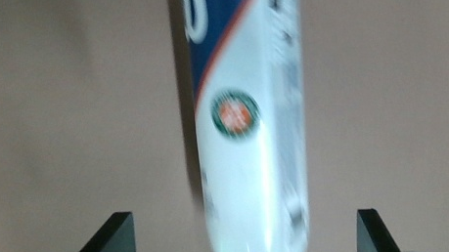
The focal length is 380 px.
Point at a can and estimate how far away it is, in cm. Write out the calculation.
Pixel: (244, 135)
Edge pixels: (194, 117), (304, 107)
Span in pixels = sqrt((304 - 194)^2 + (117 - 107)^2) = 110 px
Actual span: about 7.2 cm
Distance = focal length * actual span / span in pixels = 380 * 7.2 / 110 = 24.9 cm
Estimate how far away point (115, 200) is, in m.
0.28
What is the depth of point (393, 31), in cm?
29.8
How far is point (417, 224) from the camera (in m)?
0.35
